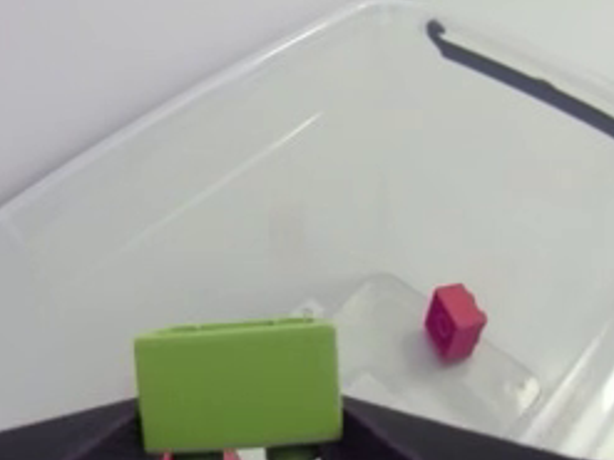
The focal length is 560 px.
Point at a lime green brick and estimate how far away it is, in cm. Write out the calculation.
Pixel: (239, 381)
Opposite edges: (140, 392), (335, 378)
Span in pixels = sqrt((335 - 140)^2 + (392 - 378)^2) = 196 px
Actual span ≈ 3.1 cm
Distance from the camera = focal length * actual span / span in pixels = 560 * 3.1 / 196 = 8.9 cm
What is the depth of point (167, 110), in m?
0.215
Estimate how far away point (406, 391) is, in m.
0.308
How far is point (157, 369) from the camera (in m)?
0.087
